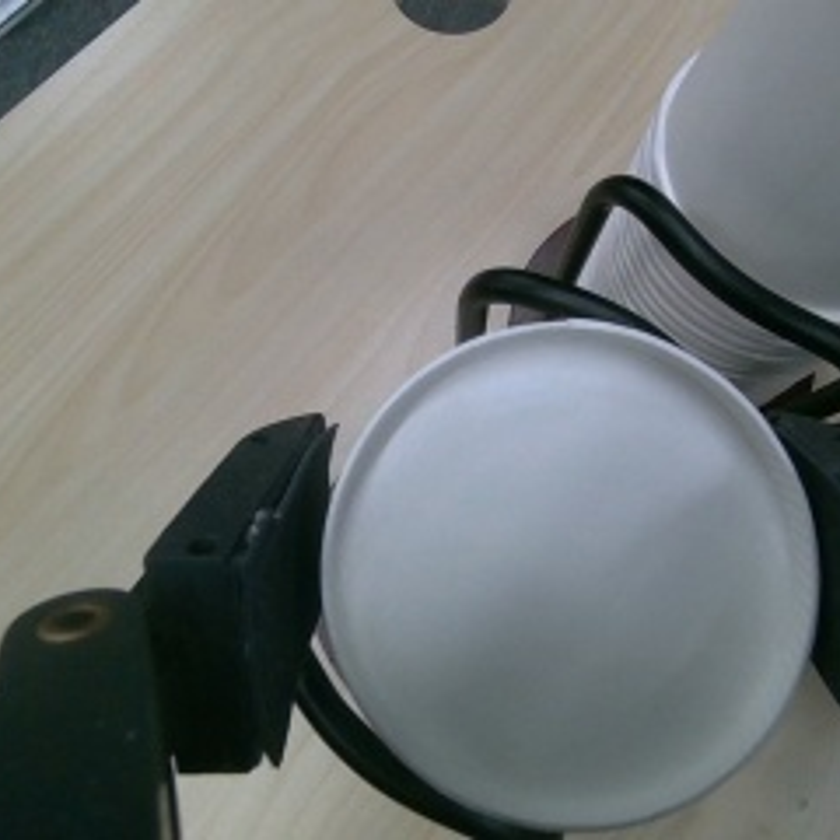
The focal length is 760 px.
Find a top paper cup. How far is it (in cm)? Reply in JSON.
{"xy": [568, 568], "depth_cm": 8.4}
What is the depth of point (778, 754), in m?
0.243
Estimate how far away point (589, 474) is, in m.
0.086
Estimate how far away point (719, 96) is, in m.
0.144
